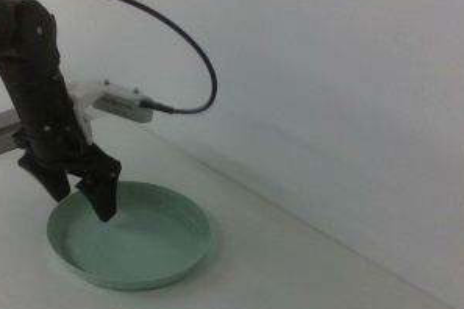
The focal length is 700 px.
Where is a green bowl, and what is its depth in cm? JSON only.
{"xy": [132, 253], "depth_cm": 78.0}
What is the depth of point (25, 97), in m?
0.68
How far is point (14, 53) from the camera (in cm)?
64.8
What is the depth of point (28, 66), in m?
0.66
